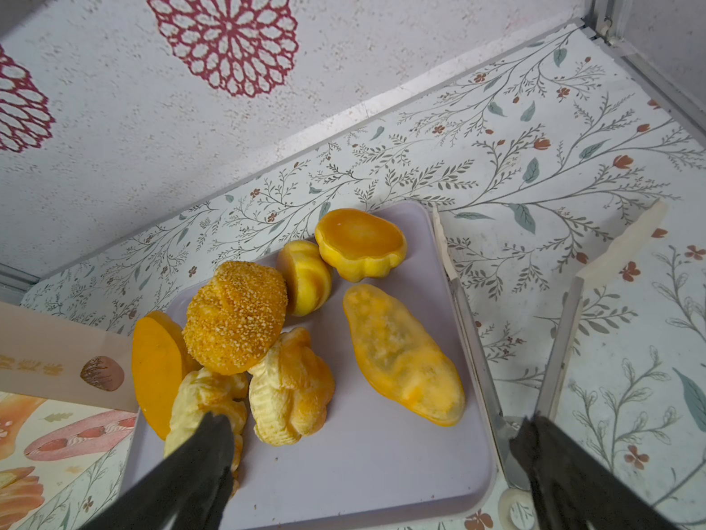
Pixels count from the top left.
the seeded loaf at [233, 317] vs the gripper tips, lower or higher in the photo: Higher.
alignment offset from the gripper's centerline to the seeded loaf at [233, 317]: 11 centimetres to the left and 5 centimetres down.
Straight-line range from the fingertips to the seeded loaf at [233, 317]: 18 centimetres.
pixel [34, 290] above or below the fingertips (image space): Above.
